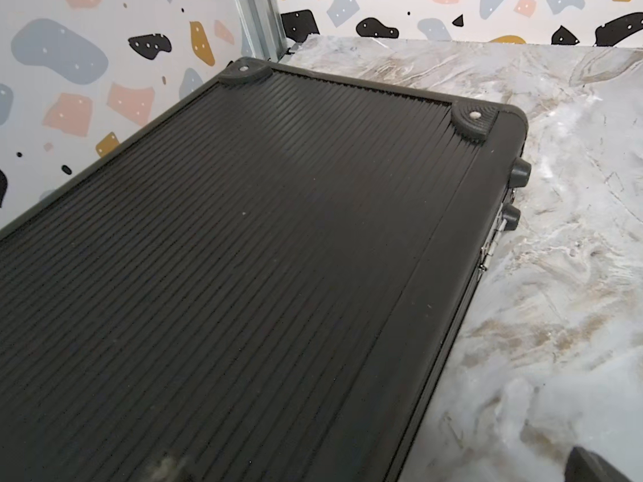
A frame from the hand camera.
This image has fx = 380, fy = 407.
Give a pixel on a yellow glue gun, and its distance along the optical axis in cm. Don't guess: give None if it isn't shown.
None
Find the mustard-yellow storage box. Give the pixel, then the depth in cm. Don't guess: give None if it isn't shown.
None
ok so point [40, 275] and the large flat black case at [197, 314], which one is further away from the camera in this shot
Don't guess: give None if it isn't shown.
point [40, 275]
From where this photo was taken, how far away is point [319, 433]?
11.4 cm
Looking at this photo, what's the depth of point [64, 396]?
14.3 cm
